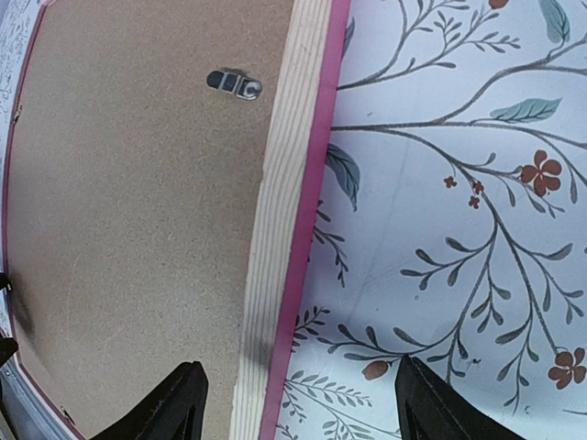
Q: What distance along the pointing axis separates the jaws from the metal clip seen at (233, 82)?
A: 2.7 in
Q: how far is the metal clip seen at (233, 82) off the gripper centerline, left or right?
A: 1.0 in to the left
